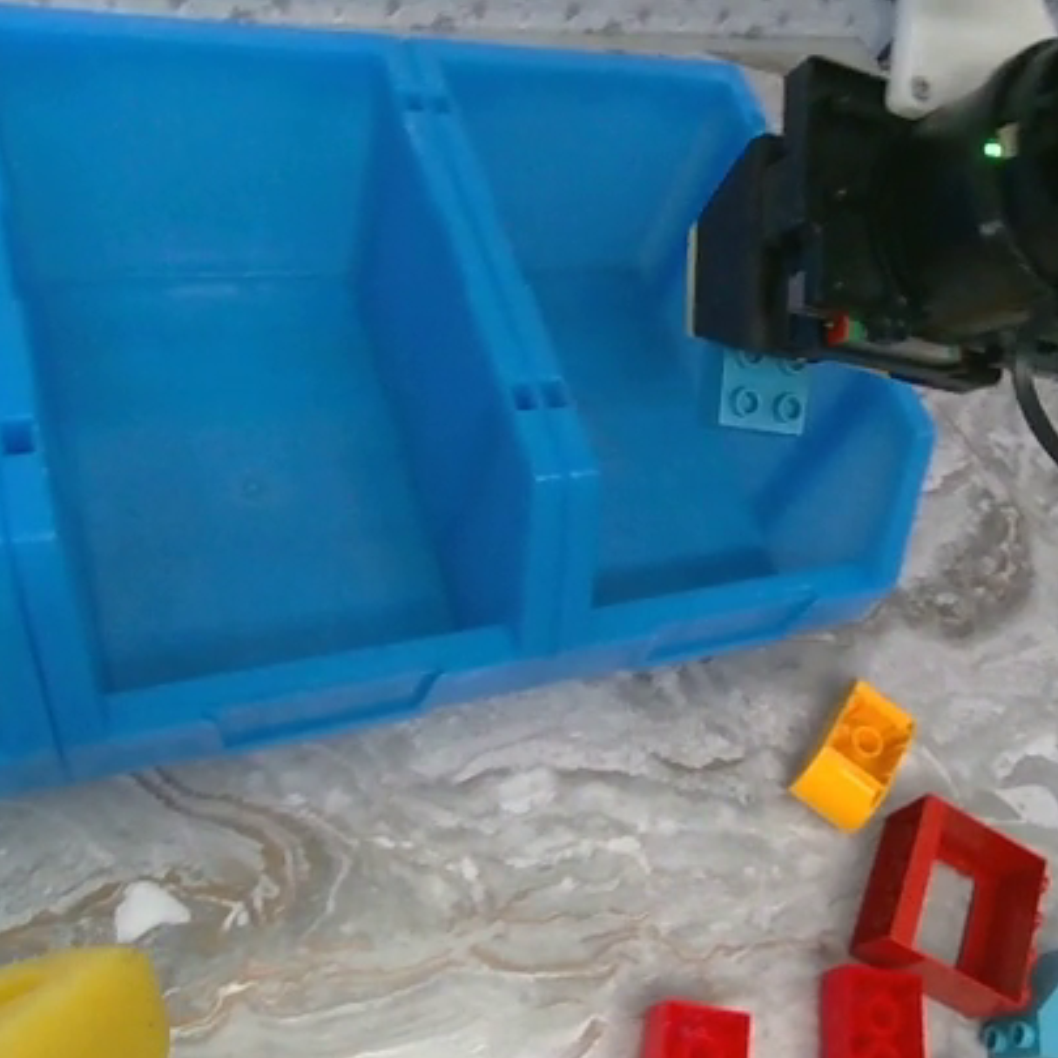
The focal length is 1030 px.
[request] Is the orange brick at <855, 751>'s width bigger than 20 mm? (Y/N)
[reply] Y
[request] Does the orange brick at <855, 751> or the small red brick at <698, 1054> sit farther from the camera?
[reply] orange brick
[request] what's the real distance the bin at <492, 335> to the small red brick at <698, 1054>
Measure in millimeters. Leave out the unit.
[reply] 248
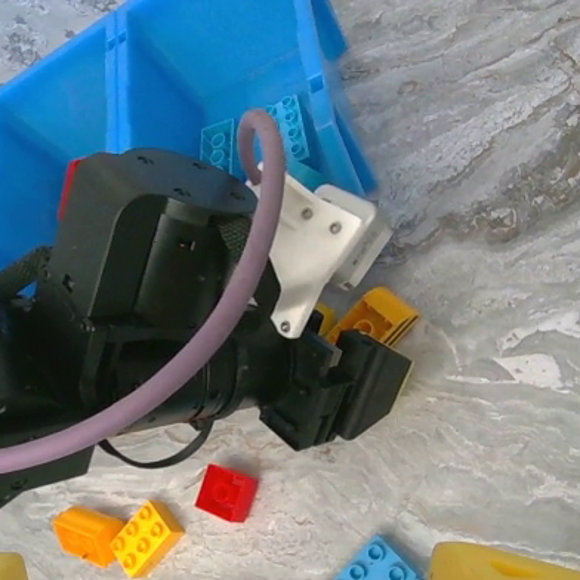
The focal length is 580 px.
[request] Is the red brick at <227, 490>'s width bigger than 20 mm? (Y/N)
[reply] Y
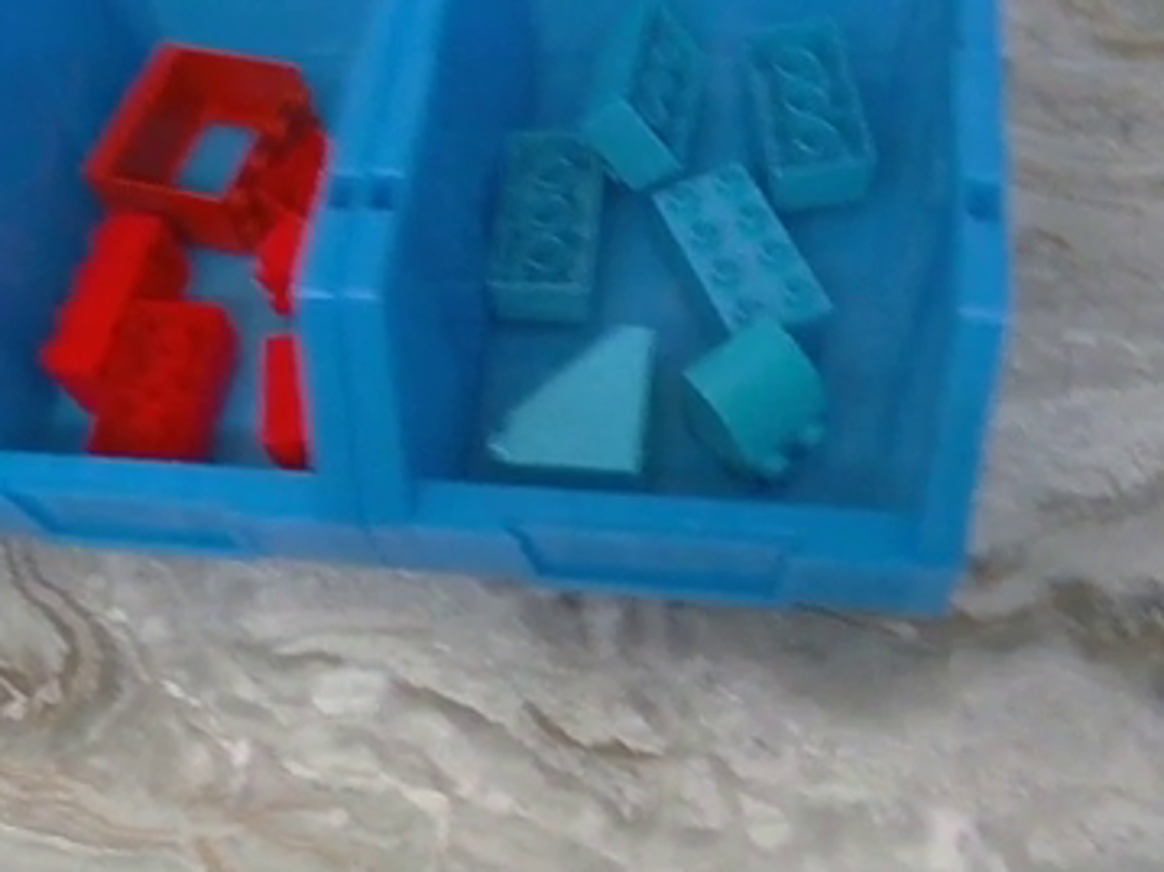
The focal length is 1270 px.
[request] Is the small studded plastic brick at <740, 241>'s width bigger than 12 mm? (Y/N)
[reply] Y
